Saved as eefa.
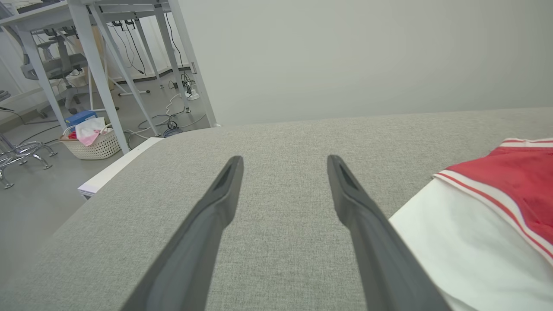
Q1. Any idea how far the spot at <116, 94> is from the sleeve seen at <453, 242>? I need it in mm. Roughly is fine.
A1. roughly 3117 mm

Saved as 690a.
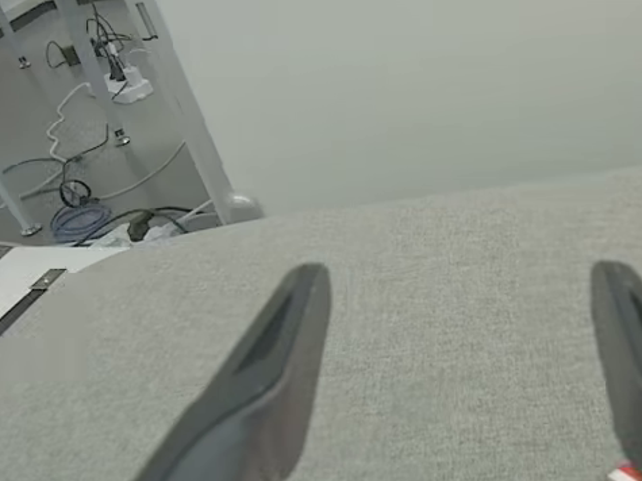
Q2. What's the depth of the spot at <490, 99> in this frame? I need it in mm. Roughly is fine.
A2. roughly 618 mm

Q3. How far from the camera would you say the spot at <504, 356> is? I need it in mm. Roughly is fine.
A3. roughly 280 mm

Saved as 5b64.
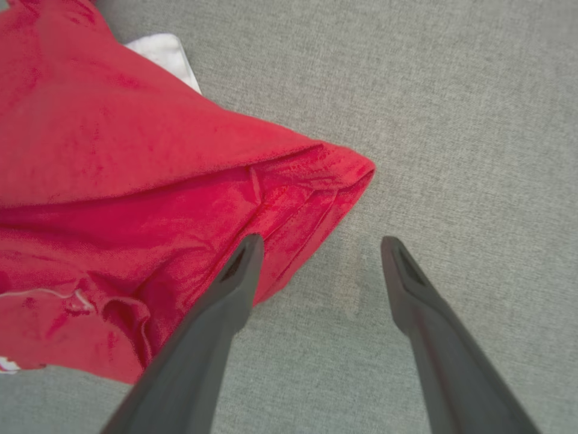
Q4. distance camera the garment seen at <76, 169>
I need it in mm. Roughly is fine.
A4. roughly 133 mm

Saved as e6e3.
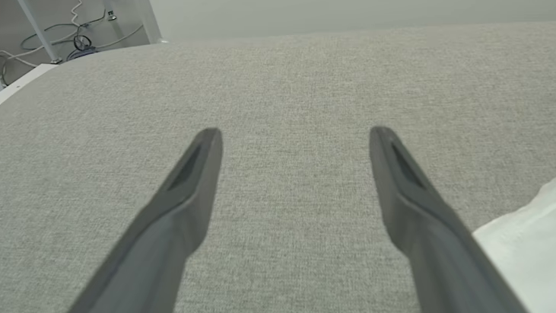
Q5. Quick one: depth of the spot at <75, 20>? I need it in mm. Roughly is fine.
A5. roughly 1578 mm

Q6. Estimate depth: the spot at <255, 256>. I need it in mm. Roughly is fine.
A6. roughly 195 mm

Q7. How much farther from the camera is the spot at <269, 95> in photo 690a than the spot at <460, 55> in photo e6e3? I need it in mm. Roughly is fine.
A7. 362 mm

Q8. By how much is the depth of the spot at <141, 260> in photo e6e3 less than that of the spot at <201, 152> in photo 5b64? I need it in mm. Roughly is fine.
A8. 68 mm

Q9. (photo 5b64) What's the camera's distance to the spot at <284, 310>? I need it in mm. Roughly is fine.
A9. roughly 160 mm

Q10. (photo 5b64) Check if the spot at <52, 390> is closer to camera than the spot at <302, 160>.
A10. no

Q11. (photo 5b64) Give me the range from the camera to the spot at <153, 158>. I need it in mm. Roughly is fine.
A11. roughly 135 mm

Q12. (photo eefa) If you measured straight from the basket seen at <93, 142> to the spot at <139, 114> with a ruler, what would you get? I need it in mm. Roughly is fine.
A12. roughly 721 mm

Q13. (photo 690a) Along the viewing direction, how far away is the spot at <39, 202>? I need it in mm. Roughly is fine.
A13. roughly 1512 mm

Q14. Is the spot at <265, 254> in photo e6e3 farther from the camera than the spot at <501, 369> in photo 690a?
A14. no

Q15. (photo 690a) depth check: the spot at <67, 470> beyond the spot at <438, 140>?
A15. no

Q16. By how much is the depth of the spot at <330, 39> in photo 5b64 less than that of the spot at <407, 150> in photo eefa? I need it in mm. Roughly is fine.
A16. 126 mm

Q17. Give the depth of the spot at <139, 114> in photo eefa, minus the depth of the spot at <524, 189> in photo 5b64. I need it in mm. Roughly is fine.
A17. 1613 mm

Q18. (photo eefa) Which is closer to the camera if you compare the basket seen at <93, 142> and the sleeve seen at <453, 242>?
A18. the sleeve

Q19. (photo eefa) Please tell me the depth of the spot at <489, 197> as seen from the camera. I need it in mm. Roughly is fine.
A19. roughly 175 mm

